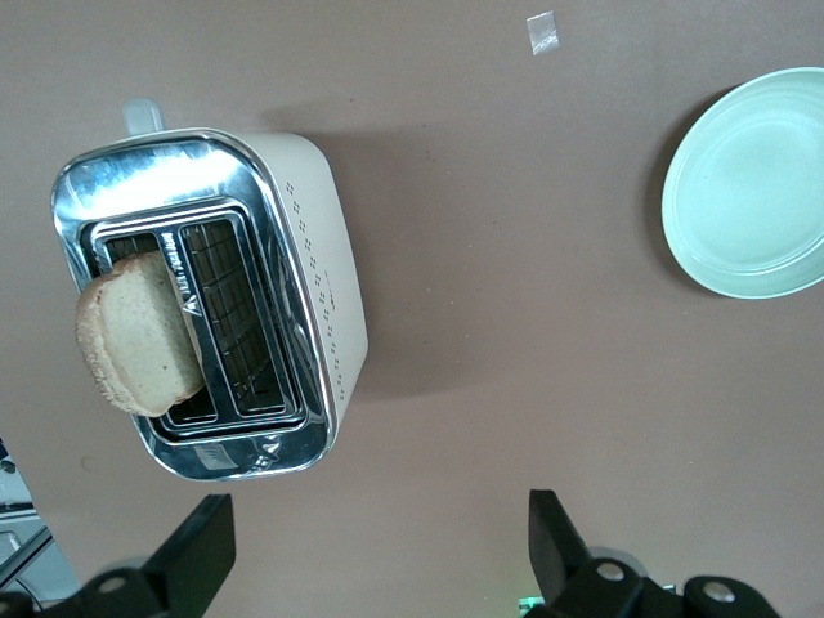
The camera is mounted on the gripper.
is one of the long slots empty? yes, one is empty
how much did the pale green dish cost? can't tell from the photo
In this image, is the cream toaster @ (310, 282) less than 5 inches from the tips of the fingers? no
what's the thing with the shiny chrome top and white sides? it's a two-slot toaster.
